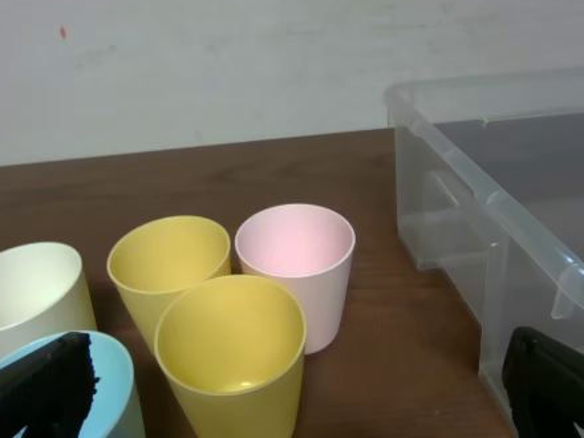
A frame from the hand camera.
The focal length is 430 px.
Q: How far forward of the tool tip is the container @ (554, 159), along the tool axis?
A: about 0.312 m
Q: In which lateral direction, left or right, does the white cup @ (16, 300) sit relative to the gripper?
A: left
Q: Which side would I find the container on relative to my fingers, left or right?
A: right
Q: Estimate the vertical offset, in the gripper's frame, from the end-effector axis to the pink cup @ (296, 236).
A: down: 0.090 m
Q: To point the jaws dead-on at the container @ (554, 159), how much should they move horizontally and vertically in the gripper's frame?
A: right: 0.251 m, down: 0.073 m
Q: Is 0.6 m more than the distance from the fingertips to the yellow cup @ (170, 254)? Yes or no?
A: yes
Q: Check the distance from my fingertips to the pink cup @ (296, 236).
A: about 0.219 m
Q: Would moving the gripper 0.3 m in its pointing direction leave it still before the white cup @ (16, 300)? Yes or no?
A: no
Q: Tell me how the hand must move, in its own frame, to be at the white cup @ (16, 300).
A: left: 0.181 m, down: 0.113 m, forward: 0.154 m
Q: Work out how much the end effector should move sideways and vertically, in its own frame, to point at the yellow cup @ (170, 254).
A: left: 0.086 m, down: 0.101 m
